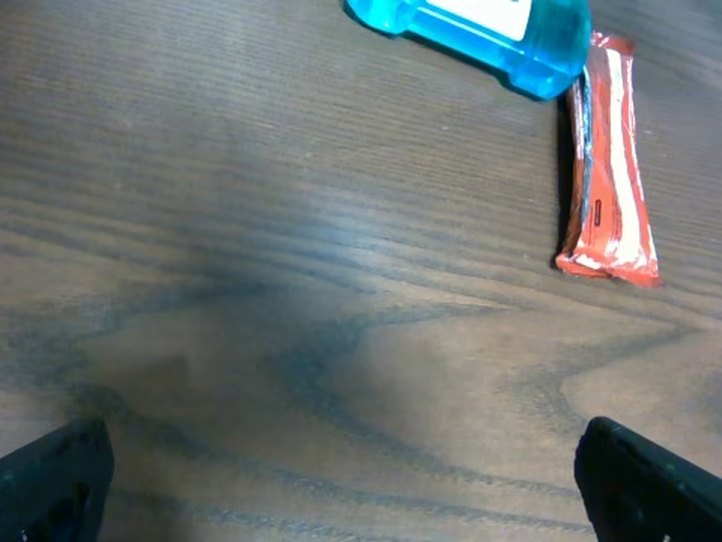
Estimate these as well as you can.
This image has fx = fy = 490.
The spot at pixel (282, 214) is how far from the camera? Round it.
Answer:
about 21 cm
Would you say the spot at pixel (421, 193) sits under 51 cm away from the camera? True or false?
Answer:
true
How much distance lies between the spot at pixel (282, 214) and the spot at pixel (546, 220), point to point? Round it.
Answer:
about 14 cm
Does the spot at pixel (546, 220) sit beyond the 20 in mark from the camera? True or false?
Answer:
false
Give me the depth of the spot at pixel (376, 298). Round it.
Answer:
about 21 cm
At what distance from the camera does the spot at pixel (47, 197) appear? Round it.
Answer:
about 18 cm
